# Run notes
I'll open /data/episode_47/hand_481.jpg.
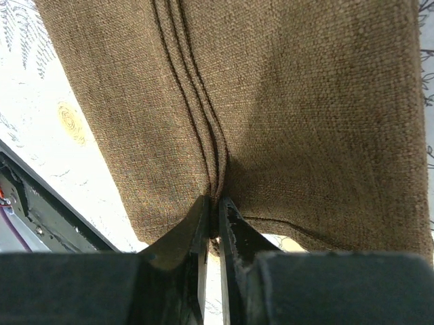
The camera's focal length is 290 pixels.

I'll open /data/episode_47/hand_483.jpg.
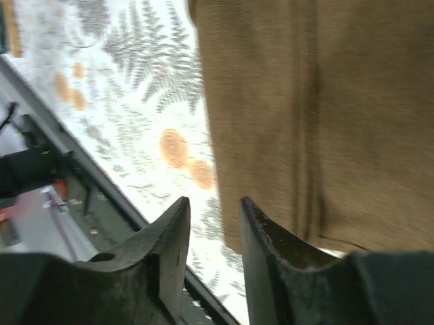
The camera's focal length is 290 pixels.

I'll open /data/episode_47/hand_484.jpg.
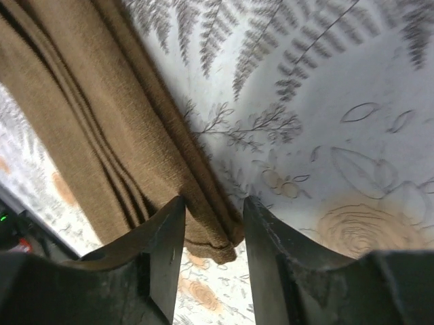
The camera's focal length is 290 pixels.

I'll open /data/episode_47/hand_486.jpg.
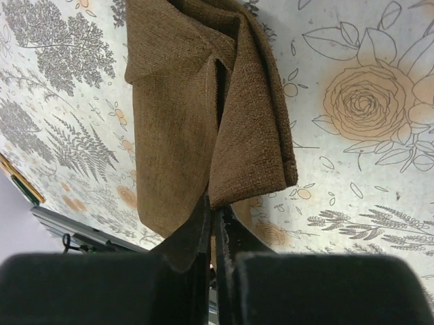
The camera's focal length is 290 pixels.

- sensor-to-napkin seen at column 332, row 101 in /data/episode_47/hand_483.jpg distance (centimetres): 17.4
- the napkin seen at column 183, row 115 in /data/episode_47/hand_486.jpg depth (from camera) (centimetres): 19.6
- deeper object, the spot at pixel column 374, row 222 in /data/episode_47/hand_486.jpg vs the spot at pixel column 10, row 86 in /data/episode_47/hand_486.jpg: spot at pixel column 10, row 86 in /data/episode_47/hand_486.jpg
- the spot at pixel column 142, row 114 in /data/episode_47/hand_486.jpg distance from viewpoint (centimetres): 20.9
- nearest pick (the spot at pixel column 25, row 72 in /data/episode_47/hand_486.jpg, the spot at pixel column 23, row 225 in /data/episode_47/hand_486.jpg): spot at pixel column 25, row 72 in /data/episode_47/hand_486.jpg
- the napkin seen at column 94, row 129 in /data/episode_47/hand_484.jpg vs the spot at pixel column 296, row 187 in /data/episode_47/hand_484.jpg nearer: spot at pixel column 296, row 187 in /data/episode_47/hand_484.jpg
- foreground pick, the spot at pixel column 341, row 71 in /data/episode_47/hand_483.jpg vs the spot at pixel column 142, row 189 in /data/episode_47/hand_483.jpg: spot at pixel column 341, row 71 in /data/episode_47/hand_483.jpg
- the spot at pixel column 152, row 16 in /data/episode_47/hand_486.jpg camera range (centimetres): 16.6
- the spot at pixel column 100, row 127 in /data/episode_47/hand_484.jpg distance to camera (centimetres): 19.1
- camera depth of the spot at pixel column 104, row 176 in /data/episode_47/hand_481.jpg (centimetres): 23.0
